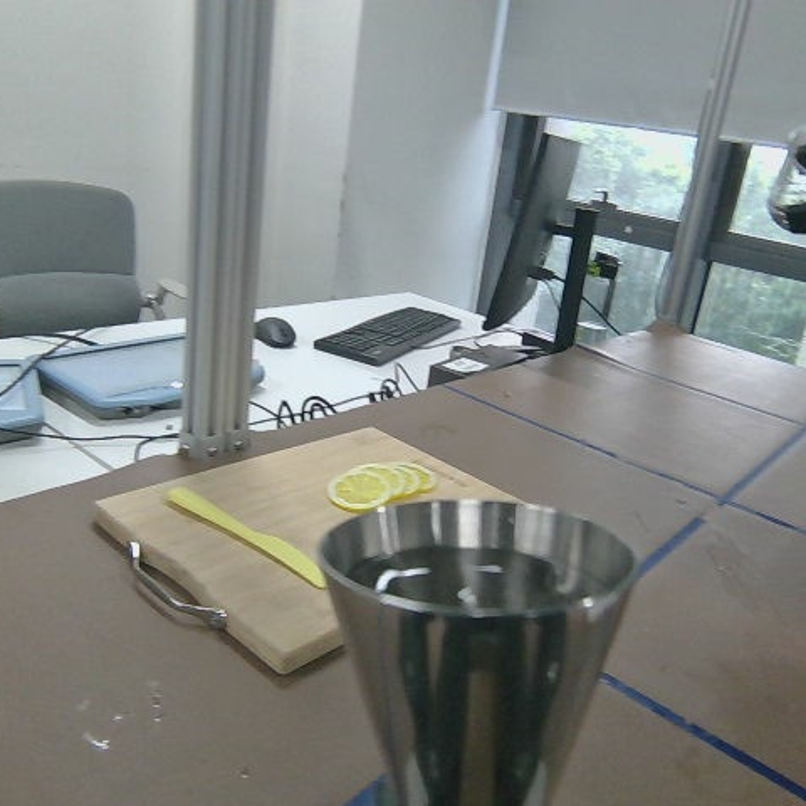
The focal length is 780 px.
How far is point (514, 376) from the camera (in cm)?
118.1
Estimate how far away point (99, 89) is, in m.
2.546
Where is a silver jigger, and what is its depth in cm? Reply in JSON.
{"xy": [511, 650], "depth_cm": 9.8}
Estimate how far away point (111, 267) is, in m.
2.296
